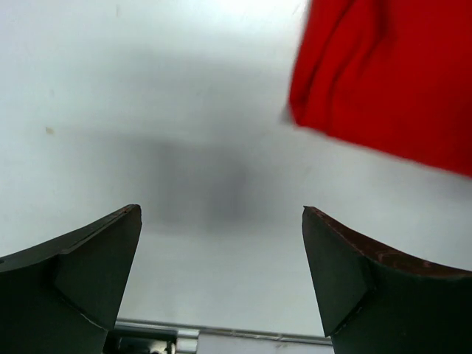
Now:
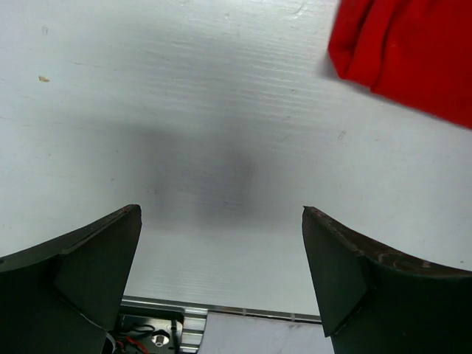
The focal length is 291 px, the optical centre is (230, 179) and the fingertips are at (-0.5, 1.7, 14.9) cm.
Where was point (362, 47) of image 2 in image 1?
[312, 100]
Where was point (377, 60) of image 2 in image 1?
[326, 110]
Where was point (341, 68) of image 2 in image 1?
[297, 116]
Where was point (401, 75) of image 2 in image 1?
[349, 121]
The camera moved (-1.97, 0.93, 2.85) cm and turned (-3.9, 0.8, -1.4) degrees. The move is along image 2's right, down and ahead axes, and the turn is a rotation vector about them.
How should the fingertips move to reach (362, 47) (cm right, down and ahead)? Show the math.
In image 1: (312, 100)
Lens distortion: small
Corrected for the turn = (312, 100) rotated by (3.9, -0.8, 1.4) degrees = (311, 81)
Parallax in x = 311 - 362 = -51 px
Pixels from centre = 311 - 230 = 81 px
Depth = (focal length * move right - pixels from centre * move ahead) / parallax = (291 * (-1.97) - 81 * 2.85) / (-51) = (-573.27 - 230.85) / (-51) = -804.12 / (-51) = 15.8 cm
Right of the camera: about 7.3 cm
Down from the camera: about -7.3 cm
From the fingertips = (right, down, depth) - fingertips = (7.3, -7.3, 15.8) - (-0.5, 1.7, 14.9) = (7.8, -9.0, 0.9) cm
Between the fingers? no
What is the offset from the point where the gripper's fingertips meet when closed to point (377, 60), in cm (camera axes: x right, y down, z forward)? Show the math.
In image 1: (326, 110)
Lens distortion: small
Corrected for the turn = (326, 110) rotated by (3.9, -0.8, 1.4) degrees = (325, 91)
Parallax in x = 325 - 377 = -52 px
Pixels from centre = 325 - 230 = 95 px
Depth = (focal length * move right - pixels from centre * move ahead) / parallax = (291 * (-1.97) - 95 * 2.85) / (-52) = (-573.27 - 270.75) / (-52) = -844.02 / (-52) = 16.2 cm
Right of the camera: about 8.3 cm
Down from the camera: about -6.8 cm
From the fingertips = (right, down, depth) - fingertips = (8.3, -6.8, 16.2) - (-0.5, 1.7, 14.9) = (8.8, -8.5, 1.3) cm
Between the fingers? no
